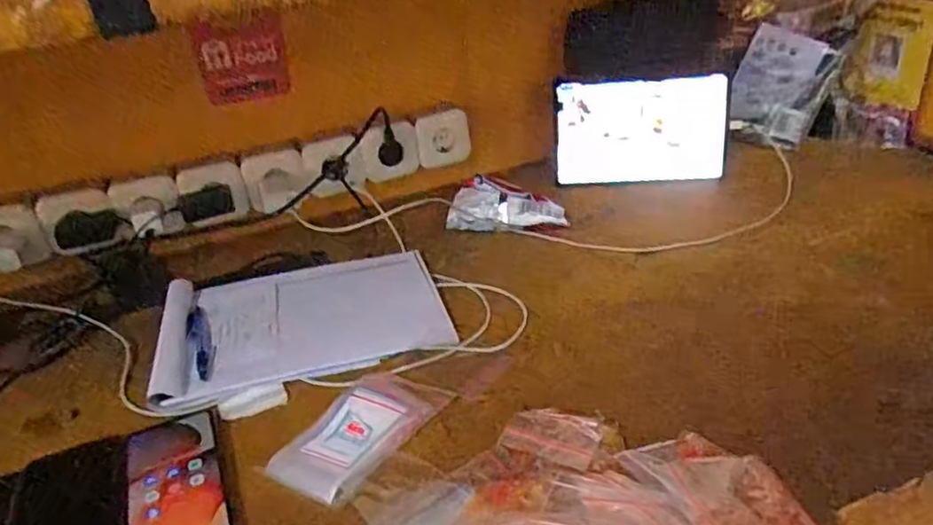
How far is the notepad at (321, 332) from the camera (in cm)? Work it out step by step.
Edges: (147, 387), (449, 312)
Real size ≈ 35.2 cm
Apparent size = √((449 − 147)² + (387 − 312)²) = 311 px
Focal length ≈ 660 px
Depth = focal length × real size ÷ apparent size = 660 × 35.2 ÷ 311 = 74.7 cm
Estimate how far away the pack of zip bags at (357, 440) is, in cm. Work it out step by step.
Edges: (264, 471), (452, 395)
Real size ≈ 17.5 cm
Apparent size = √((452 − 264)² + (471 − 395)²) = 203 px
Depth = focal length × real size ÷ apparent size = 660 × 17.5 ÷ 203 = 56.9 cm
